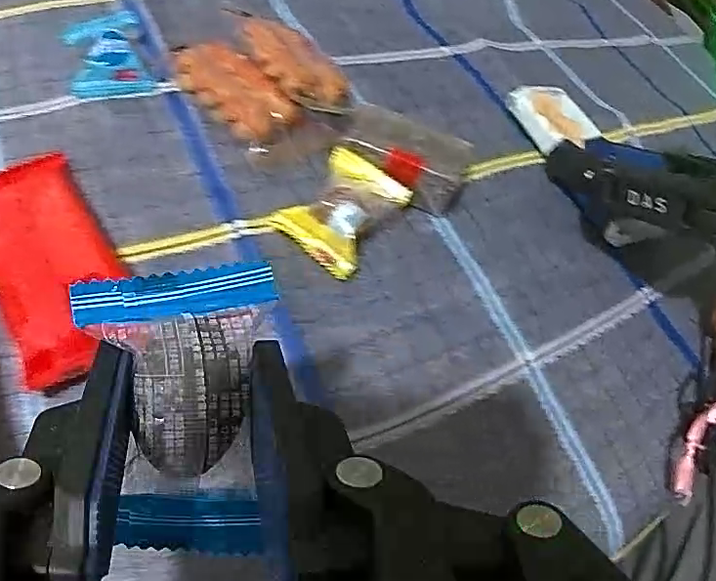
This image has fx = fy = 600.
What's the range from the camera to the spot at <297, 224>, in cm? Leave out the unit. Answer: 26.7
From the camera's point of view, is the spot at <201, 169> or the spot at <68, 346> farther away? Answer: spot at <201, 169>
the camera and the spot at <436, 179> more than 10 cm apart? Answer: Yes.
